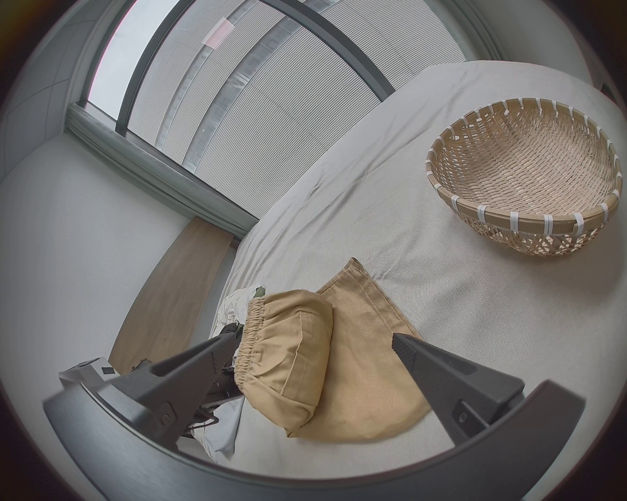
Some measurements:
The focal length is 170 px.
Question: nearer the camera? the surface at <179, 191> or the surface at <328, 226>
Answer: surface at <328, 226>

Question: Estimate depth: the surface at <375, 397>. (in mm)
Answer: 164

Question: Would the surface at <232, 229> be farther from the viewpoint than the surface at <267, 99>?
Answer: yes

Question: what's the real distance the surface at <285, 133> to the surface at <232, 229>
(in mm)
Answer: 880

Question: How far away from the viewer does the surface at <252, 175> sit? (in mm)
Answer: 1196

